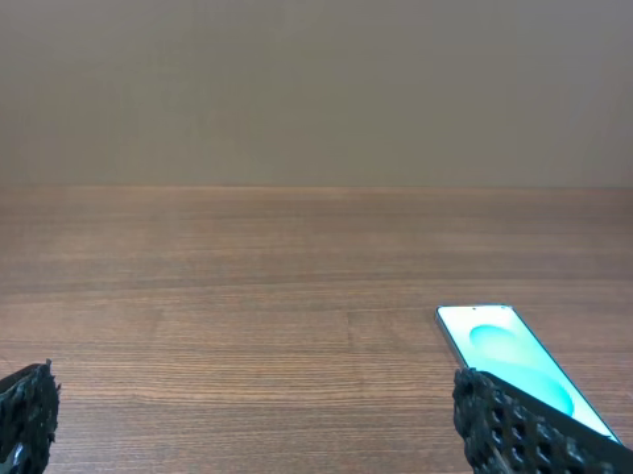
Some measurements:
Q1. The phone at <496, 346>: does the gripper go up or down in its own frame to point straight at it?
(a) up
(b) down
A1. b

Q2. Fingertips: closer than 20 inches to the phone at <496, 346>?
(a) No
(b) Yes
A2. b

